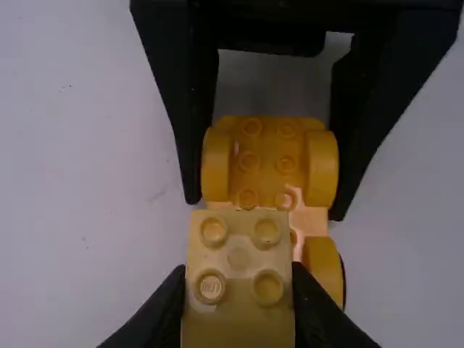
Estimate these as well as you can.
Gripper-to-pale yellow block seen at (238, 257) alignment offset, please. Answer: left: 0.1 cm, up: 1.3 cm
